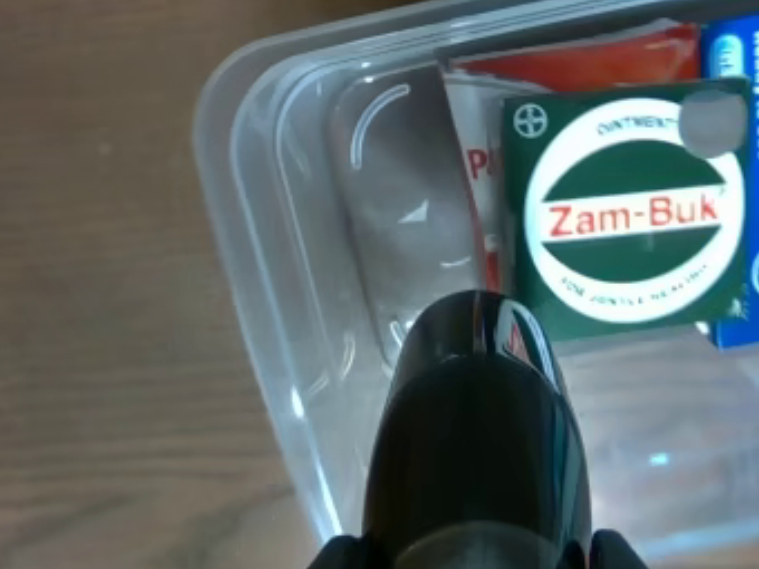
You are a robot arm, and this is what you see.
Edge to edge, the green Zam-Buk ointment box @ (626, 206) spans 0.07 m.
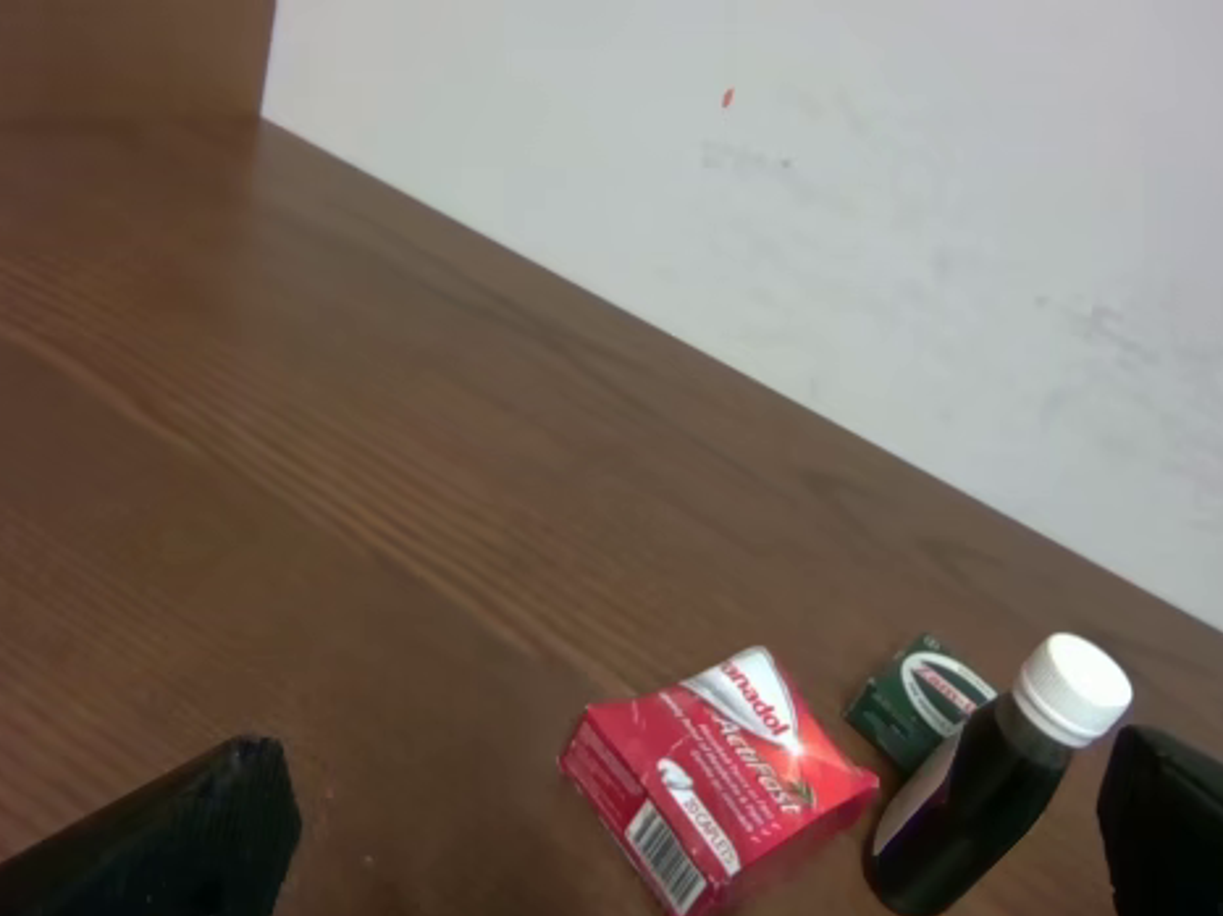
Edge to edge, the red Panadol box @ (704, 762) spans 0.08 m.
